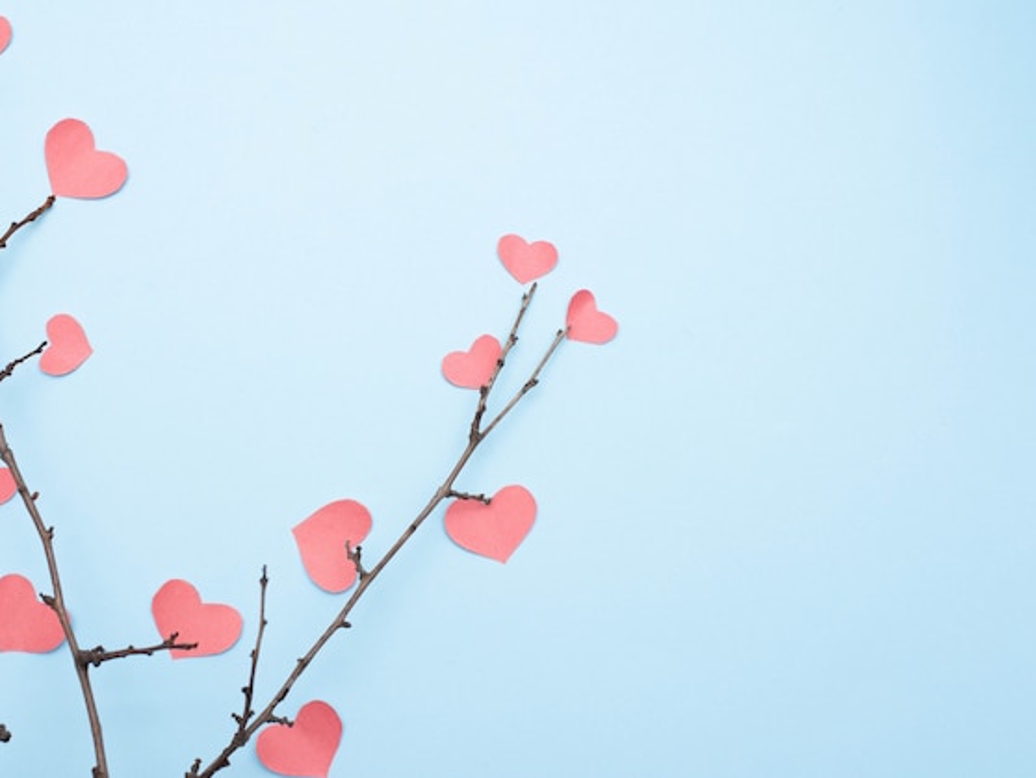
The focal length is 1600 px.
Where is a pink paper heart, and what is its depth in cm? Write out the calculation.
Location: (492, 522)
Edges: (446, 533), (535, 511)
Span in the image = √((535 - 446)² + (533 - 511)²) = 92 px
True span ≈ 3.3 cm
Distance = focal length × true span / span in the image = 1600 × 3.3 / 92 = 57.4 cm
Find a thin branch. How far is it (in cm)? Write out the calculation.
Location: (132, 650)
Edges: (82, 658), (197, 643)
Span in the image = √((197 - 82)² + (658 - 643)²) = 116 px
True span ≈ 3.7 cm
Distance = focal length × true span / span in the image = 1600 × 3.7 / 116 = 51.0 cm
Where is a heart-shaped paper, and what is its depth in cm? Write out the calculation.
Location: (333, 543)
Edges: (318, 585), (346, 500)
Span in the image = √((346 - 318)² + (585 - 500)²) = 89 px
True span ≈ 3.2 cm
Distance = focal length × true span / span in the image = 1600 × 3.2 / 89 = 57.5 cm
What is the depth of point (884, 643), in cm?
56.6
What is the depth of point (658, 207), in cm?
60.7
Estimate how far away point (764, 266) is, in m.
0.601
